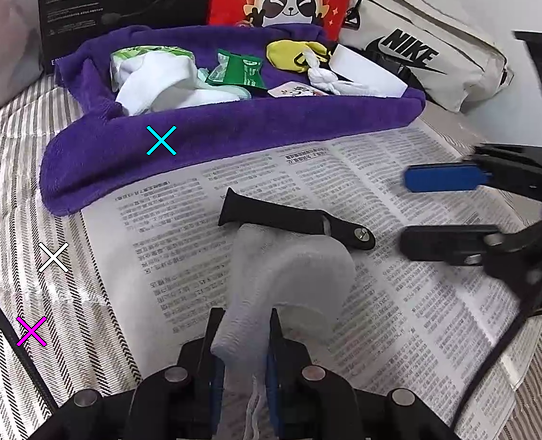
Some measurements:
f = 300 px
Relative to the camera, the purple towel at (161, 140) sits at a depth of 15.5 cm.
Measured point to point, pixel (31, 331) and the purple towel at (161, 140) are 12.3 cm apart.
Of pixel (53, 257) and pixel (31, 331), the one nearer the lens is pixel (31, 331).
